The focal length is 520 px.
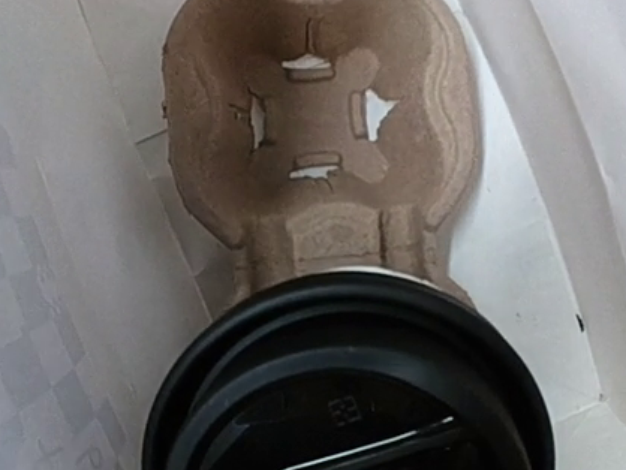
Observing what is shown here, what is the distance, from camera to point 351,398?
0.081 metres

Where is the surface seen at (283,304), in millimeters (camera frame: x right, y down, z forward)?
(-5, 13, 94)

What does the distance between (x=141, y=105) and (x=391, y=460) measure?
182 millimetres

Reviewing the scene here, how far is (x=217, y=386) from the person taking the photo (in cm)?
8.4

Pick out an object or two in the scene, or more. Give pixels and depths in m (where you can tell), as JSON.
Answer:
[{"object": "brown pulp cup carrier", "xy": [315, 117]}, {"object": "takeout coffee", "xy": [345, 467], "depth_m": 0.080}]

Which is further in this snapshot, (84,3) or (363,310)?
(84,3)

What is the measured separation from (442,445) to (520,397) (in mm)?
24

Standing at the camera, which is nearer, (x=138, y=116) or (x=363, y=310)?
(x=363, y=310)

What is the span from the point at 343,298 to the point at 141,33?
0.572 feet

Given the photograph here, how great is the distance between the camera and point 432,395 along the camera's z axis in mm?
80

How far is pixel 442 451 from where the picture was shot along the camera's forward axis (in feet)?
0.264

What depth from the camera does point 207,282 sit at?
0.217m

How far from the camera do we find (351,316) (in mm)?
91

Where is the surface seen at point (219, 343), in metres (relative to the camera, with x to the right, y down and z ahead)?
(-0.018, 0.020, 0.095)

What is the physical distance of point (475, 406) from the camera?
79 millimetres

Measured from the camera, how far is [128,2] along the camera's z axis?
0.208 metres

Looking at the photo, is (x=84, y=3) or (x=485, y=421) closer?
(x=485, y=421)

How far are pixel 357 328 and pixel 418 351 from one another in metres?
0.011
